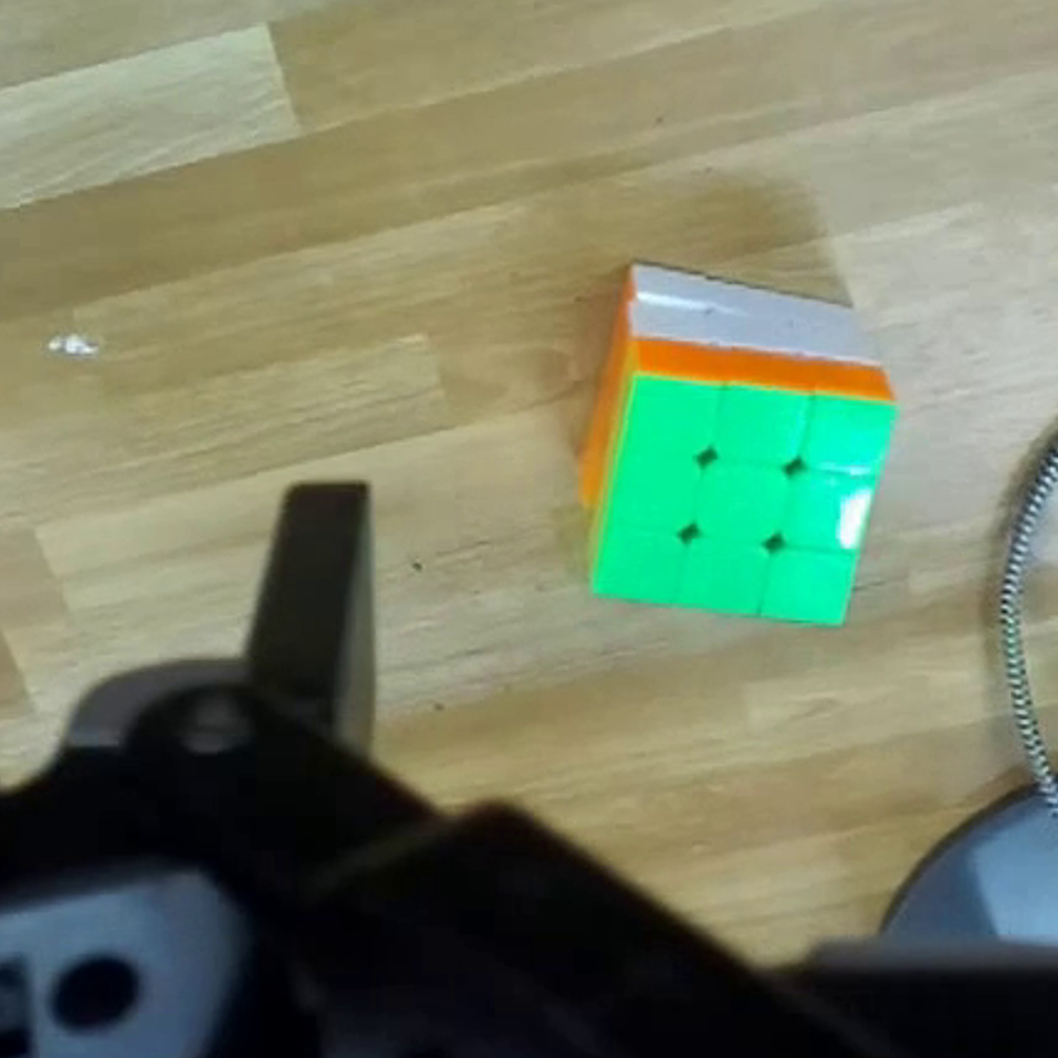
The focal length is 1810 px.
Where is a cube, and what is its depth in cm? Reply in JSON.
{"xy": [747, 399], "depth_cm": 36.7}
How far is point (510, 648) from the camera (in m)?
0.46
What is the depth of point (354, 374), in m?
0.42
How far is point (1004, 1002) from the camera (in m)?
0.09
